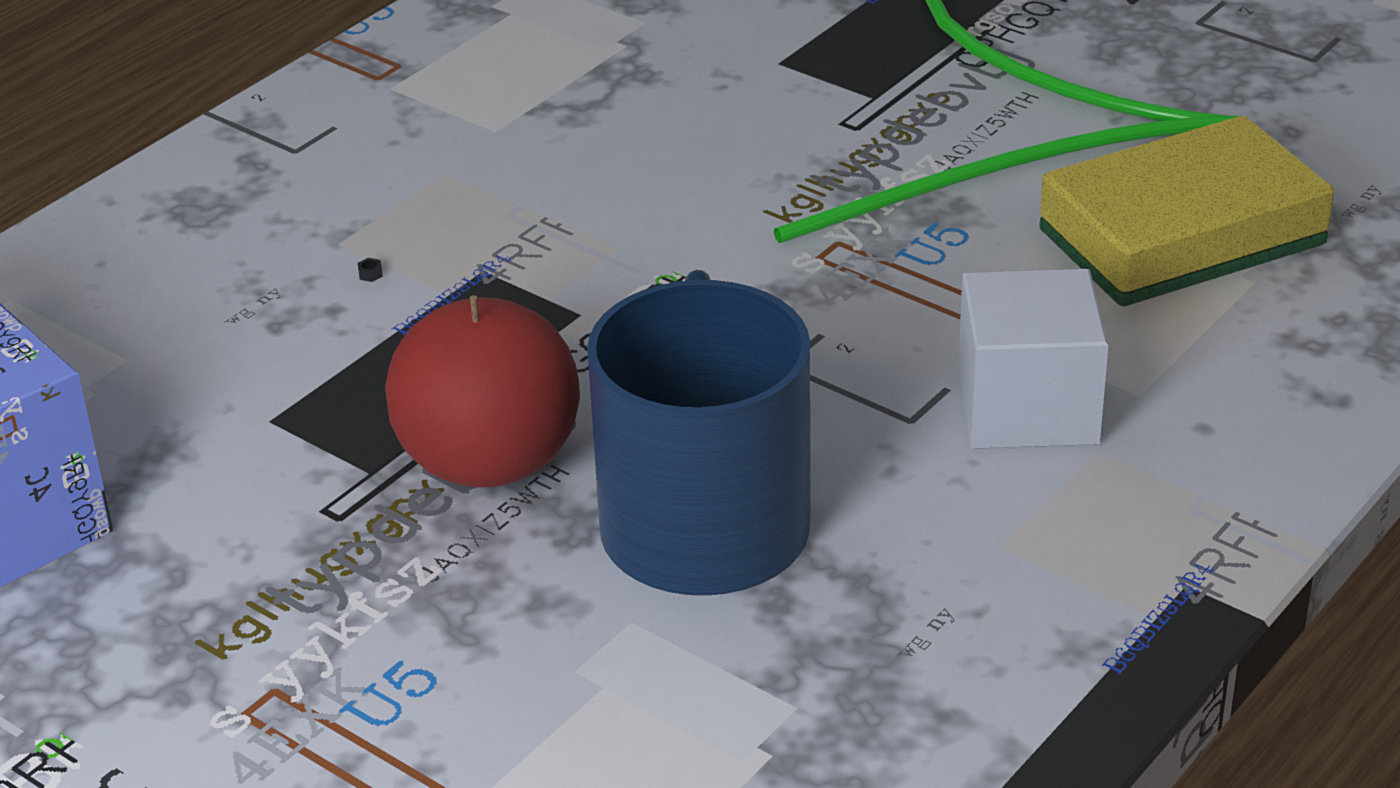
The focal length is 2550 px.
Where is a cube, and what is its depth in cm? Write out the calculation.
Pixel: (1032, 358)
Edge pixels: (1030, 271), (1035, 446)
Size in pixels = sqrt((1035 - 1030)^2 + (446 - 271)^2) = 175 px
Real size ≈ 6.6 cm
Depth = focal length * real size / size in pixels = 2550 * 6.6 / 175 = 96.2 cm
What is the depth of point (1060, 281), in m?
0.955
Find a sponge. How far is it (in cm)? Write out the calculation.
Pixel: (1185, 209)
Edge pixels: (1059, 246), (1314, 173)
Size in pixels = sqrt((1314 - 1059)^2 + (246 - 173)^2) = 265 px
Real size ≈ 10.8 cm
Depth = focal length * real size / size in pixels = 2550 * 10.8 / 265 = 103.9 cm
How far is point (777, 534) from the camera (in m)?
0.890
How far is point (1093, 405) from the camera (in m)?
0.942
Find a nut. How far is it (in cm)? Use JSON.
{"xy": [370, 269], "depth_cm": 104.9}
